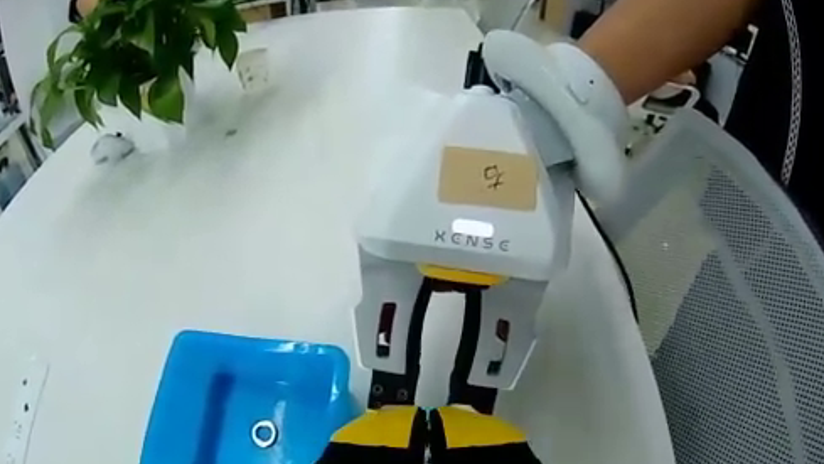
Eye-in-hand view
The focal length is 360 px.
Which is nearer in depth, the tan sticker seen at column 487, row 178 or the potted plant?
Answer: Between the tan sticker seen at column 487, row 178 and the potted plant, the one more in the foreground is the tan sticker.
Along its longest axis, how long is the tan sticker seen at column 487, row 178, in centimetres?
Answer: Measured along its longest side, the tan sticker seen at column 487, row 178 is about 2.5 cm.
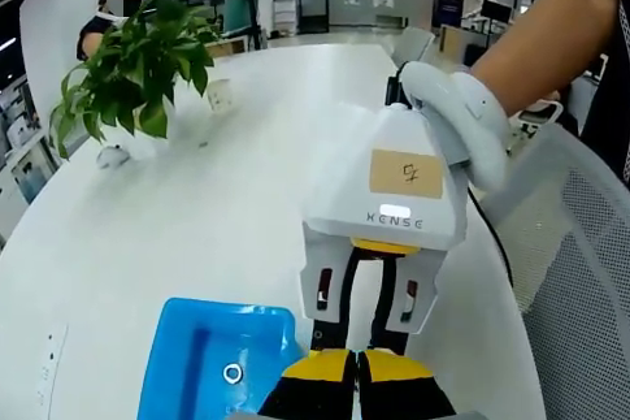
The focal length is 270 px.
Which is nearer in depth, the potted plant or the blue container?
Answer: Between the potted plant and the blue container, the one more in the foreground is the blue container.
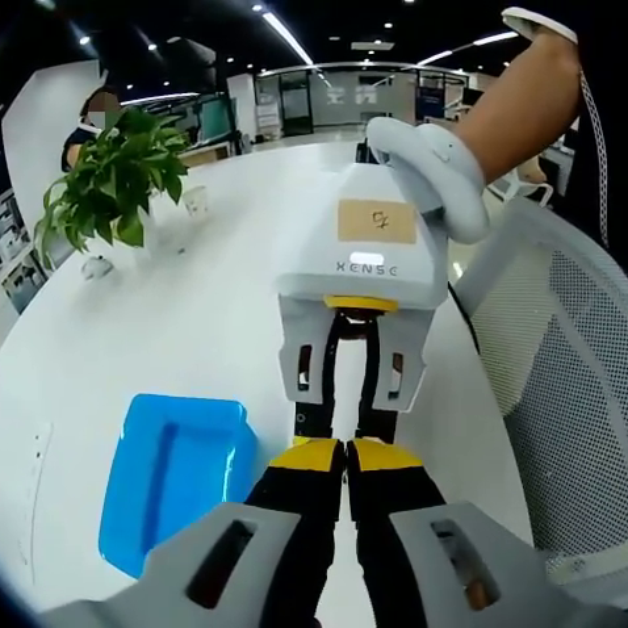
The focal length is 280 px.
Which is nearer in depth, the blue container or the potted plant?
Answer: Between the blue container and the potted plant, the one more in the foreground is the blue container.
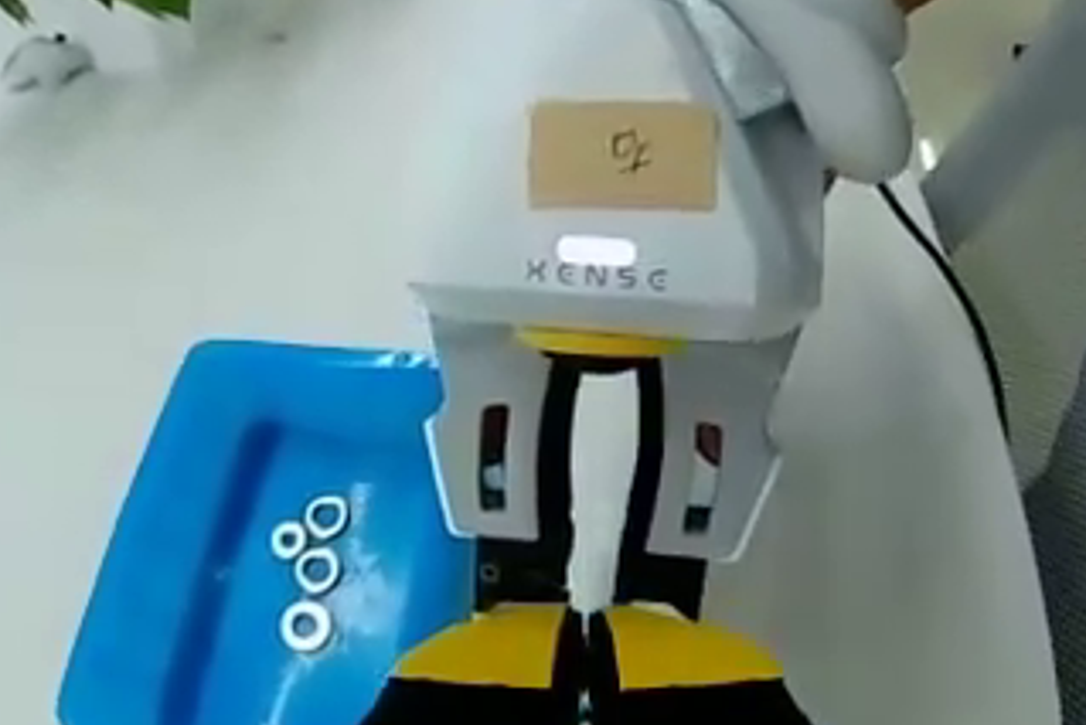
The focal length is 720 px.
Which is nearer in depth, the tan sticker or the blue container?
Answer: Between the tan sticker and the blue container, the one more in the foreground is the tan sticker.
